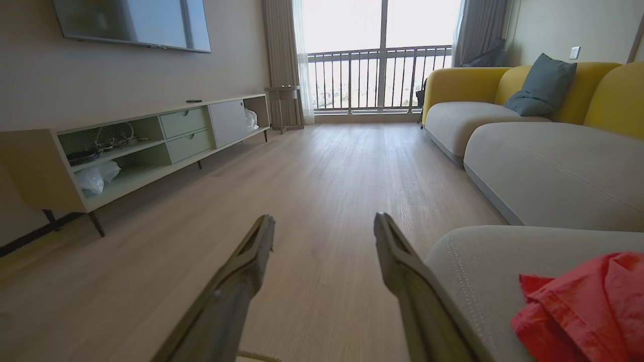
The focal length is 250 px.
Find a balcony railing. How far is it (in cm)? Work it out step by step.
Position in the image: (349, 74)
Edges: (379, 49), (382, 110)
Apparent size = sqrt((382 - 379)^2 + (110 - 49)^2) = 61 px
Actual size ≈ 79.1 cm
Depth = focal length * actual size / apparent size = 250 * 79.1 / 61 = 324.2 cm
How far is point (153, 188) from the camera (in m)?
1.63
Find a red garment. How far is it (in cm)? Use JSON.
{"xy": [577, 323], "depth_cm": 21.6}
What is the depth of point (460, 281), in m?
0.37
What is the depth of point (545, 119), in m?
1.37
